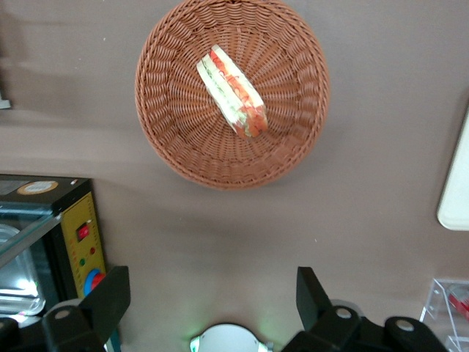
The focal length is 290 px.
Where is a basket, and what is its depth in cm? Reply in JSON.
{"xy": [169, 146], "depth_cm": 48.0}
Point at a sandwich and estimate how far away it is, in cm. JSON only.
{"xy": [231, 91], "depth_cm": 38.3}
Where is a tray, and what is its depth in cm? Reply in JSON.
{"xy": [455, 186], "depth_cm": 50.6}
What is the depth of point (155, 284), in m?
0.645
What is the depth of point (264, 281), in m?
0.617
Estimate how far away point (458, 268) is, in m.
0.570
